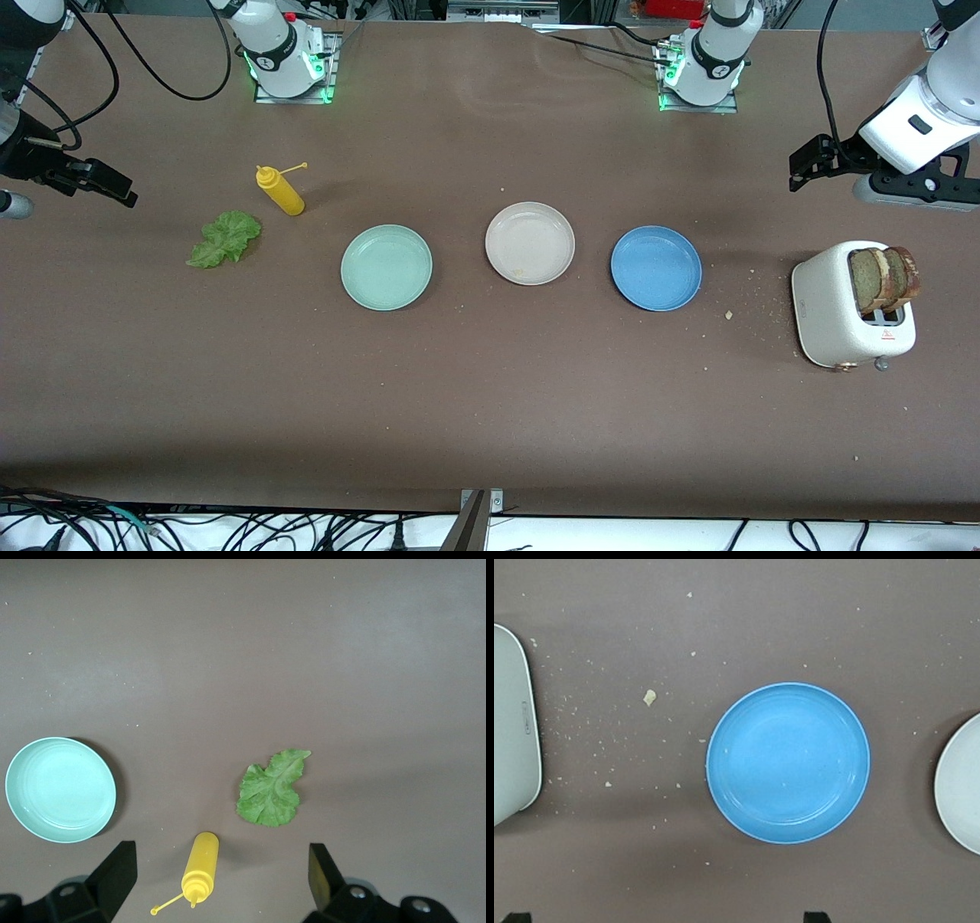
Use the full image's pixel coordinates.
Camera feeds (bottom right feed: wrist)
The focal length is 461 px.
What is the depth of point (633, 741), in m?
0.577
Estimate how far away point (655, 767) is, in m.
0.582
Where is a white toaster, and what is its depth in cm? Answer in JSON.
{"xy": [494, 712], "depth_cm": 45.2}
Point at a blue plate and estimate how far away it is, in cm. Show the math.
Position in the image: (788, 762)
Opposite edges: (706, 763), (870, 763)
Span in pixels = 870 - 706 = 164 px
True span: about 19.9 cm
Distance from the camera = focal length * true span / span in pixels = 461 * 19.9 / 164 = 55.9 cm
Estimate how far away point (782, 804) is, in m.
0.584
